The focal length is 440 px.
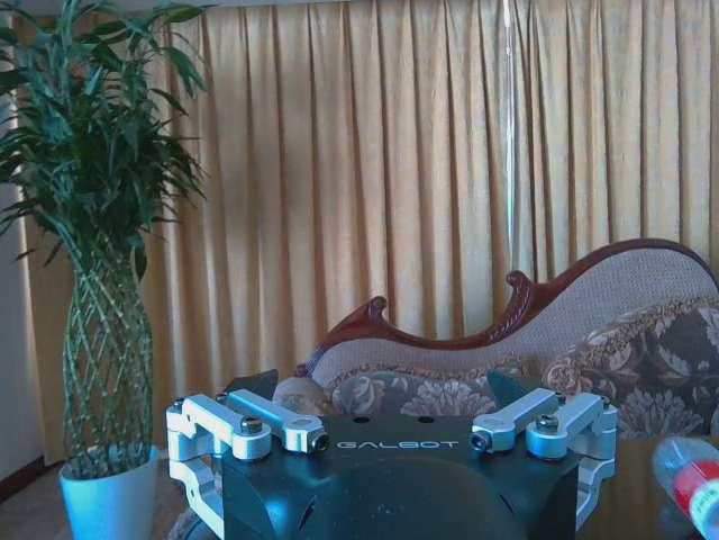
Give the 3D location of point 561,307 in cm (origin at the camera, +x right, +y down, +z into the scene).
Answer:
(78.7, 12.5, 173.5)

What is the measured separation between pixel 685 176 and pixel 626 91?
1.762 feet

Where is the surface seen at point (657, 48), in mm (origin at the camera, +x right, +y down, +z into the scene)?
(1528, -1168, 2261)

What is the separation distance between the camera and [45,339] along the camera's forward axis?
229.0cm

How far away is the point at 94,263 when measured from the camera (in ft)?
5.21

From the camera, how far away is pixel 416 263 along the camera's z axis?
2.28 metres

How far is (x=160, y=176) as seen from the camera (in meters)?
1.74

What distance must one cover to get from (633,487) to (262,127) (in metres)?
2.21

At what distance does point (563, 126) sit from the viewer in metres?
2.28

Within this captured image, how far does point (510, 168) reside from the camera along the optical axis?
2.26 meters

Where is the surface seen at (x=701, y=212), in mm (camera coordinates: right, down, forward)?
(1775, -333, 2287)

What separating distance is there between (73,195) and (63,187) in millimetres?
40

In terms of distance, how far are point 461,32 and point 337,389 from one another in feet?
6.16

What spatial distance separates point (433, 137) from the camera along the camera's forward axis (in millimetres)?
2259

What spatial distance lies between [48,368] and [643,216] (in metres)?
3.22

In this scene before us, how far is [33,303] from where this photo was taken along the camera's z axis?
2.27 m

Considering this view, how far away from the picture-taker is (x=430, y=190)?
227.0 centimetres

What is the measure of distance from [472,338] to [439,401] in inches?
15.59
